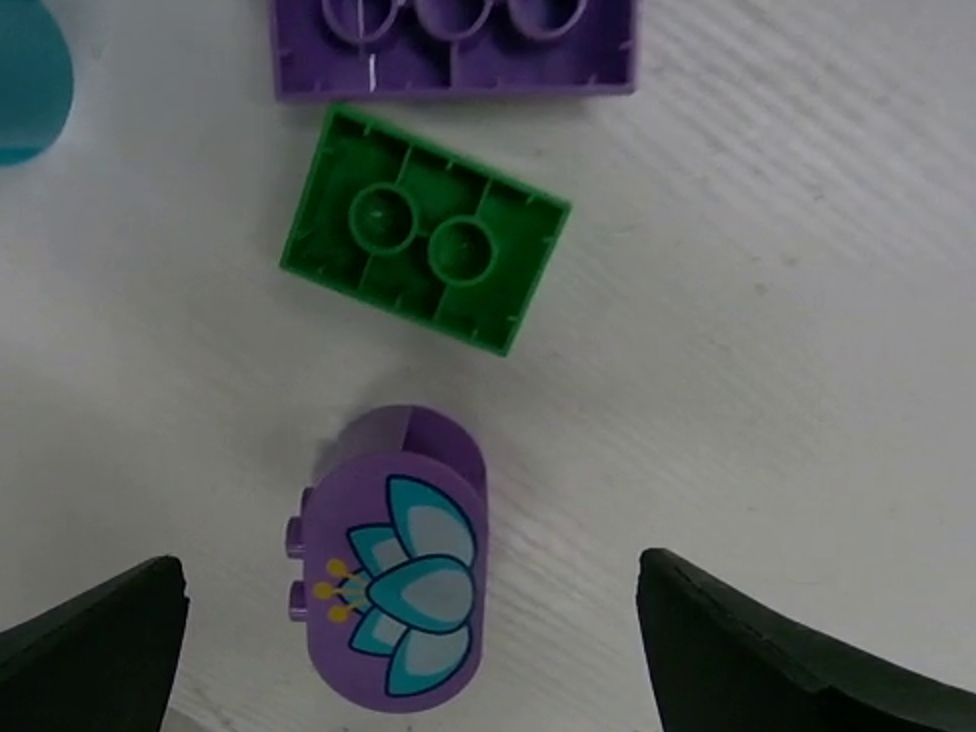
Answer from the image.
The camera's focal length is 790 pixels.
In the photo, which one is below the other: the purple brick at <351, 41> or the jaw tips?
The jaw tips.

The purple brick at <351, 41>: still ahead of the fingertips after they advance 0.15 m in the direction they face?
No.

